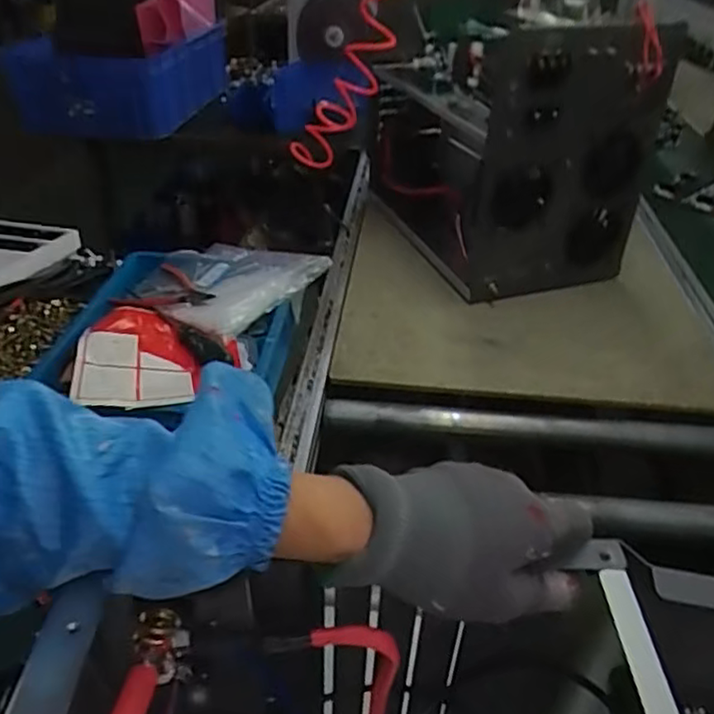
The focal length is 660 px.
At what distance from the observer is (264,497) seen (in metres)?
0.297

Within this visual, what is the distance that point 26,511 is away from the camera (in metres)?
0.285

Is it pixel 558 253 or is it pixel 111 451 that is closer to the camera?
pixel 111 451

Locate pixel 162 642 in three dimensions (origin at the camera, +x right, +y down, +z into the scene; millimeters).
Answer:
(-97, 143, 328)

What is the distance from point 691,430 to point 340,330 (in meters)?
0.549

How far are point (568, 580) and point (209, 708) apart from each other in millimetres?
253

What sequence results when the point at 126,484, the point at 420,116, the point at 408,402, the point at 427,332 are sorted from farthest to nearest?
the point at 420,116 > the point at 427,332 > the point at 408,402 > the point at 126,484

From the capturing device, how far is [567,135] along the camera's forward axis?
1.017 metres

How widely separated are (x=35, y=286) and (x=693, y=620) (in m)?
0.950

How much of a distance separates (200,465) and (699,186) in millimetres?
1630

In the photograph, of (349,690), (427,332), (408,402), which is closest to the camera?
(349,690)

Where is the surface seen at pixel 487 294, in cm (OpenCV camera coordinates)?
(22.7, -10.9, 114.3)

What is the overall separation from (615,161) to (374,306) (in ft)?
1.511

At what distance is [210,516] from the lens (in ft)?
0.929

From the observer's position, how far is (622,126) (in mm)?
1031

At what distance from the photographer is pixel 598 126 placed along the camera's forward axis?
3.353 feet

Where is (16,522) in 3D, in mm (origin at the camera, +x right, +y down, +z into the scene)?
(-149, 73, 287)

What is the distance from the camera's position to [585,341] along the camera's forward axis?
3.475 feet

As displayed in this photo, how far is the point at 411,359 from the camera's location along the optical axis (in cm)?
102.5

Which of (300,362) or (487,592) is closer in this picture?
(487,592)

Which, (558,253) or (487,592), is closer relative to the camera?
(487,592)

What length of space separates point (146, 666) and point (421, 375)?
2.381 feet

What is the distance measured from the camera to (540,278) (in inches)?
44.97
